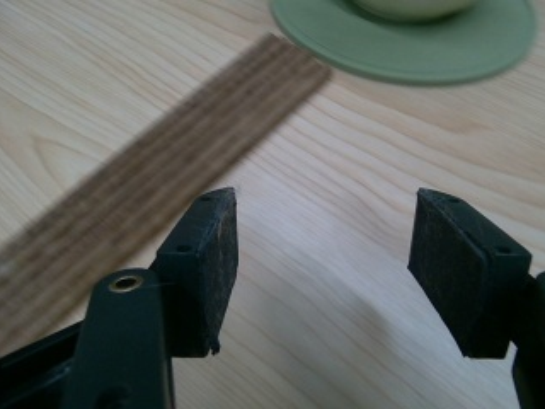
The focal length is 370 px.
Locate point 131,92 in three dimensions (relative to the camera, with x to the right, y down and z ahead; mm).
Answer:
(-67, -53, 180)

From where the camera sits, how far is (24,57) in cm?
19.6

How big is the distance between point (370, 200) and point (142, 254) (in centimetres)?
8.8

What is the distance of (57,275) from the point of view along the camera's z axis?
12.8 cm

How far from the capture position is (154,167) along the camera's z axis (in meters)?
0.15

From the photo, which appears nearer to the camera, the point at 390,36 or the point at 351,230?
the point at 351,230

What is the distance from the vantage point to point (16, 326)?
0.12 metres

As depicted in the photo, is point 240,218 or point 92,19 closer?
point 240,218

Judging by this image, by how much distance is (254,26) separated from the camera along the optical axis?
0.21 meters

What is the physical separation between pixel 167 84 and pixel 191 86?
0.038 ft

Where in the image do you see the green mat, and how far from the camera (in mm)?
[413,38], 195 mm

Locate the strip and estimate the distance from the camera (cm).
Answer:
[130,205], 14.1 cm

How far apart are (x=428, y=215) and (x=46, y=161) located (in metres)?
0.15

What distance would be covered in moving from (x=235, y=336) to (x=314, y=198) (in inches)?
2.33

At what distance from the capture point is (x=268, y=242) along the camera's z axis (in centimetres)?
13.5

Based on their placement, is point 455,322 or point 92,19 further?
point 92,19

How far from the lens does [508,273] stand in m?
0.07

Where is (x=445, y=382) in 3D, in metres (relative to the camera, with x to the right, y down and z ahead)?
(0.053, 0.054, 0.109)

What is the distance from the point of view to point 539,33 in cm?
20.5
